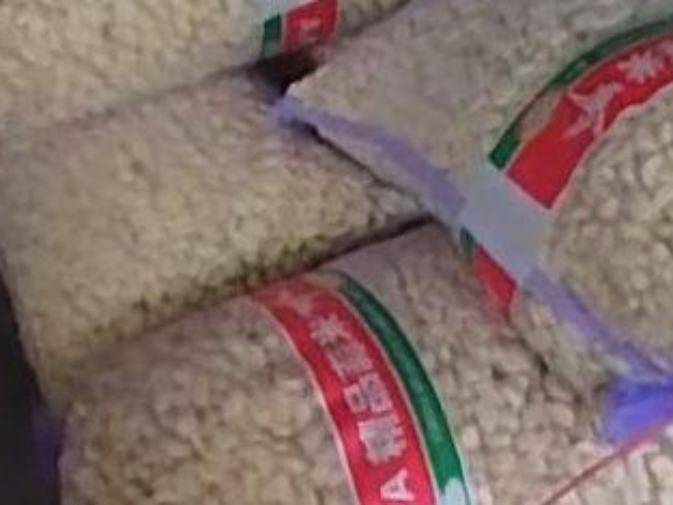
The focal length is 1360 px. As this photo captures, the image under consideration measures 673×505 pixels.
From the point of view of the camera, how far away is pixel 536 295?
1095 millimetres

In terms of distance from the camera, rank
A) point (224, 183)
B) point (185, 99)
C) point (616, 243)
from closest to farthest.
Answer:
point (616, 243), point (224, 183), point (185, 99)

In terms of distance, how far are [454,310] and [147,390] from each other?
0.273m

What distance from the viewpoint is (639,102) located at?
1063 millimetres

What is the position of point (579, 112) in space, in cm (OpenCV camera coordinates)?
(19.4, -11.2, 107.6)

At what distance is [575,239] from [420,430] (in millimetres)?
199

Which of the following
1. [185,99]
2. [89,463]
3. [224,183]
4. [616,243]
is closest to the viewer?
[616,243]

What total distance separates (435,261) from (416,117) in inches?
5.24

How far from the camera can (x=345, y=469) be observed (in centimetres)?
109.2

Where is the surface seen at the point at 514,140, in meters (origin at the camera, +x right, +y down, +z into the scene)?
(0.148, -0.093, 1.118)

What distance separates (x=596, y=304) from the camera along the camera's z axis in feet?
3.500

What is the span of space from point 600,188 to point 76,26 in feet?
1.861

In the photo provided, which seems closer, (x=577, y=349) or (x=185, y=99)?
(x=577, y=349)

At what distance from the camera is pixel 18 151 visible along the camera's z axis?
4.762 ft

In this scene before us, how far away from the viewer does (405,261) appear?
125.6cm

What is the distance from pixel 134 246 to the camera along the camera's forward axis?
1345 millimetres

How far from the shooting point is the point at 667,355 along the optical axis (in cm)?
102.1

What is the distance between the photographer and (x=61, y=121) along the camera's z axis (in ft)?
4.675

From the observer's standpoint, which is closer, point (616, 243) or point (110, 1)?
point (616, 243)

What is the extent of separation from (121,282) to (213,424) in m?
0.279

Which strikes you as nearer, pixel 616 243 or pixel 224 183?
pixel 616 243

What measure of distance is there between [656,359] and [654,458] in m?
0.140

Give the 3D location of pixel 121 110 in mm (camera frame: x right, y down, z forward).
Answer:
(-224, -148, 1428)
